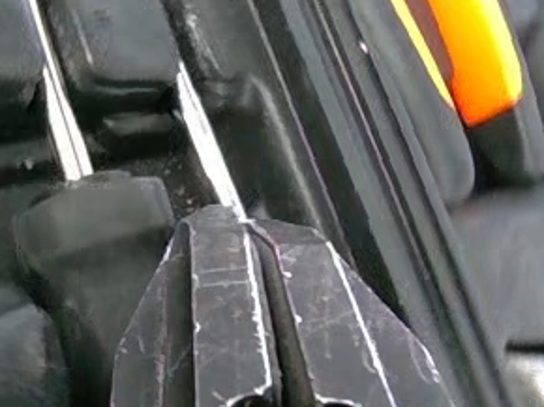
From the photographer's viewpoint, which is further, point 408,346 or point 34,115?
point 34,115

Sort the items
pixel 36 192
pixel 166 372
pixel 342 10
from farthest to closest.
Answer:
pixel 342 10
pixel 36 192
pixel 166 372

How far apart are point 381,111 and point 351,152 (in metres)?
0.011

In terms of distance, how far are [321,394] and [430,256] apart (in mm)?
58

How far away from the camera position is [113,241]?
0.099 m

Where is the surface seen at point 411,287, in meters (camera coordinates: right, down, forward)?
(0.022, 0.013, 0.118)

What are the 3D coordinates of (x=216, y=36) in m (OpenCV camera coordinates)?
(-0.009, -0.028, 0.122)

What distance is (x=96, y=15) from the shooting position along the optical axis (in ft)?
0.369

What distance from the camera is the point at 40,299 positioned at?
9.3 cm

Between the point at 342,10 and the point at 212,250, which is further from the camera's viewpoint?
the point at 342,10

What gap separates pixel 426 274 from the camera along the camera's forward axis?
0.391 feet

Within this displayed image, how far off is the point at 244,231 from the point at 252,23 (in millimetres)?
47

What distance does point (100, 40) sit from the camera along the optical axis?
0.365 feet

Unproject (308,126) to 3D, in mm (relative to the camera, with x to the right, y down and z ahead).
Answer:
(6, -13, 124)

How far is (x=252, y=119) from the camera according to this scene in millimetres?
124

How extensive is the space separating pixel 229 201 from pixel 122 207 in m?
0.024

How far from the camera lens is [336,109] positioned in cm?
12.3

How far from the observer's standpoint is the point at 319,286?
0.258 feet

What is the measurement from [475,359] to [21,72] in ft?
0.268

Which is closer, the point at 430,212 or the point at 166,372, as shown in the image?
the point at 166,372

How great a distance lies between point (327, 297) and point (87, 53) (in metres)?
0.057

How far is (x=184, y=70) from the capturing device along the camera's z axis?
0.121 metres

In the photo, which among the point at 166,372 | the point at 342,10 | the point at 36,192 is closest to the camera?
the point at 166,372
